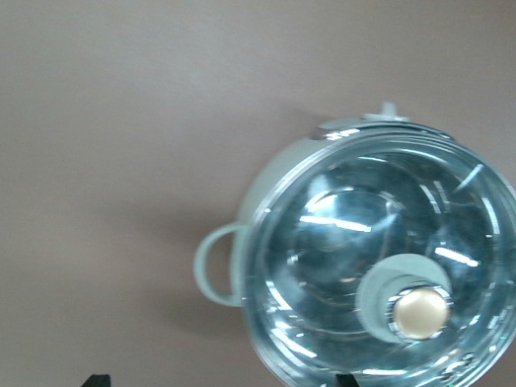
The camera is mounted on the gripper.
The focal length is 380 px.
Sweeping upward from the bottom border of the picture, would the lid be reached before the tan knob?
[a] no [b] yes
[a]
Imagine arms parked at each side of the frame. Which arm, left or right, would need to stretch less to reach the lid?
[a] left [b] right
[b]
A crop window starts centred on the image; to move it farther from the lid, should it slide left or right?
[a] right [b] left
[b]
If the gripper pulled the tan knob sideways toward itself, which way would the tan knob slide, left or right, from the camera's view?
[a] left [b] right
[a]
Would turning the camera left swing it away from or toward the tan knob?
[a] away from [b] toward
[a]
